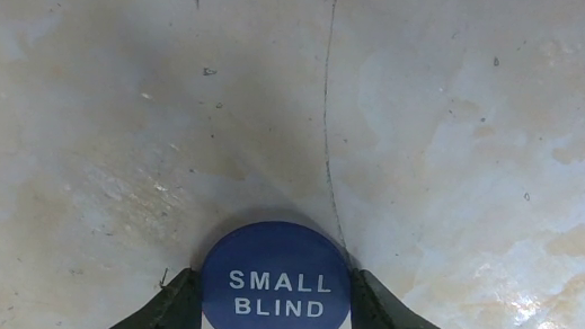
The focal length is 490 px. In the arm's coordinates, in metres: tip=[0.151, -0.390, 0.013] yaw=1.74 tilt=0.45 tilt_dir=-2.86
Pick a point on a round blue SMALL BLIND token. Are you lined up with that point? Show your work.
Round blue SMALL BLIND token: at (274, 265)
Where the gripper would land: (277, 282)
Error right in the picture ≈ -0.001 m
Error up in the picture ≈ 0.008 m
Picture right, in the arm's axes = (cos(yaw), sin(yaw)) = (cos(1.74), sin(1.74)) = (-0.168, 0.986)
Picture up, in the arm's axes = (-sin(yaw), cos(yaw)) = (-0.986, -0.168)
Move = error right × picture right + error up × picture up = -0.001 × (-0.168, 0.986) + 0.008 × (-0.986, -0.168) = (-0.008, -0.002) m
Target = tip + move = (0.151, -0.390) + (-0.008, -0.002) = (0.143, -0.392) m
Distance to move = √((-0.008)² + (-0.002)²) = 0.008 m
Lined up (within 0.02 m)? 0.008 < 0.02, so yes
